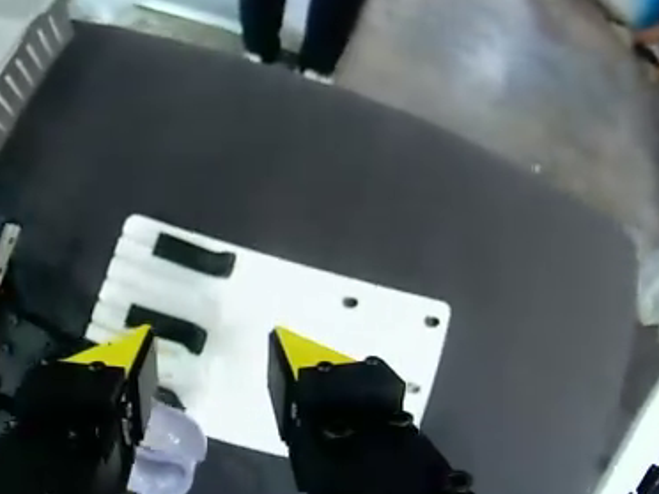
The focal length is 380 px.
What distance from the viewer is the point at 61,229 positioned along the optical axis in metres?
0.26

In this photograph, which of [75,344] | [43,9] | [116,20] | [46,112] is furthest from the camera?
[116,20]

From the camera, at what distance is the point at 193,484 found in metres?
0.26

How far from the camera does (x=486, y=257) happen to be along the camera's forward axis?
0.35m

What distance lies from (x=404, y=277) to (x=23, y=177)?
0.36 meters

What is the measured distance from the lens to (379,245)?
32.8 centimetres

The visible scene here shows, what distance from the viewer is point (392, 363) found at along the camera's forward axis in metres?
0.31

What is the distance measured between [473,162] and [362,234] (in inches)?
6.00

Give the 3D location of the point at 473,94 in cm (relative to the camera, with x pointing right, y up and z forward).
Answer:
(59.1, 55.0, 130.0)

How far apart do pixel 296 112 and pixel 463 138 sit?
7.08 inches

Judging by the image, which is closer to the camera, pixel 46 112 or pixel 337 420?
pixel 337 420

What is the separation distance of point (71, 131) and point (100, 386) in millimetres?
313

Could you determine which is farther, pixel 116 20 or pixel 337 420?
pixel 116 20

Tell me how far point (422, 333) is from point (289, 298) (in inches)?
4.77

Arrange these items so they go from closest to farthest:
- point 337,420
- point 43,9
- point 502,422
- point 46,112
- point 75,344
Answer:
point 337,420 < point 75,344 < point 43,9 < point 46,112 < point 502,422

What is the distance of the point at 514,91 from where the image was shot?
136.2 cm

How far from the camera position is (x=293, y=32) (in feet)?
3.64

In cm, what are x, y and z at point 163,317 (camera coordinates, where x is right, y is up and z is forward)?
(-12.0, -5.6, 25.7)

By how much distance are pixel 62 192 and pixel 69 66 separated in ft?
0.48

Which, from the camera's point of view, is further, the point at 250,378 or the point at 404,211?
the point at 404,211

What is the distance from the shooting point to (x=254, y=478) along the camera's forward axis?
0.27 metres

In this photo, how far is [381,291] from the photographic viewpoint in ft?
1.04

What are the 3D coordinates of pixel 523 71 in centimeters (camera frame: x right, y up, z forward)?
(93.3, 72.1, 140.7)
